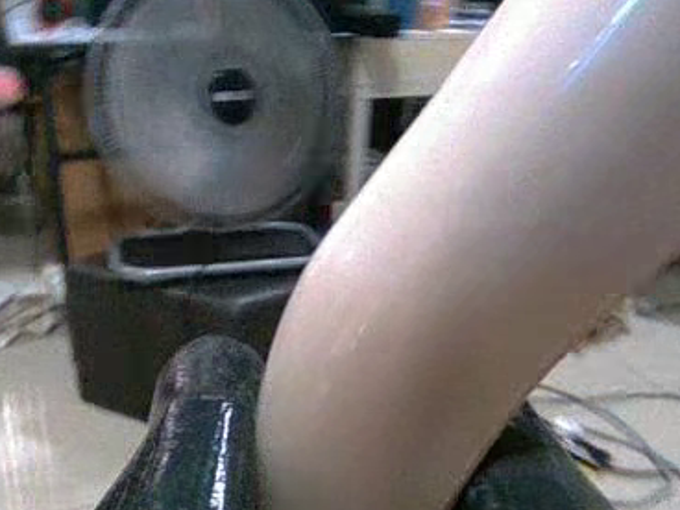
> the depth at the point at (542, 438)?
Around 7 cm
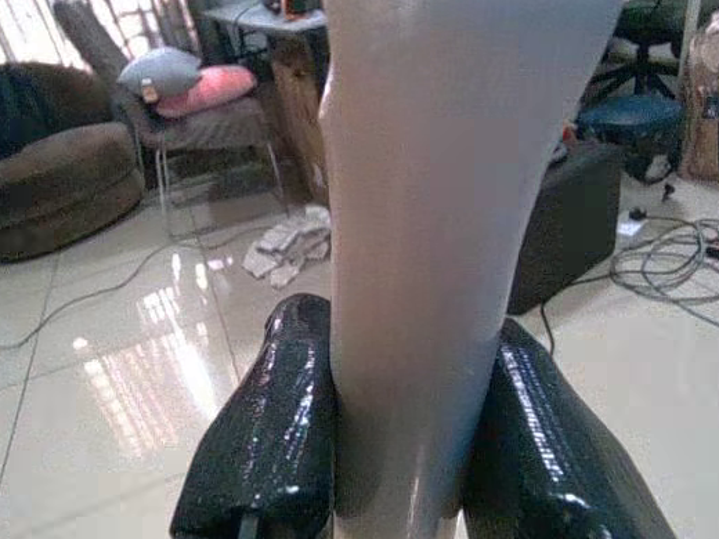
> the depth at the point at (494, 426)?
Around 7 cm
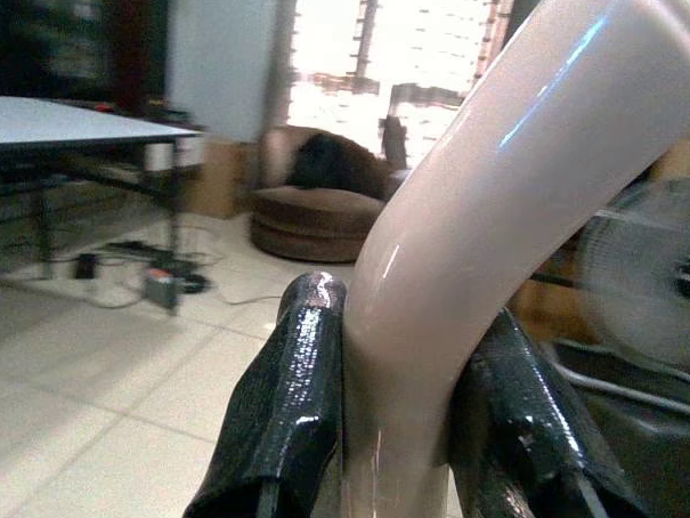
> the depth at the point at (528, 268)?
Around 6 cm
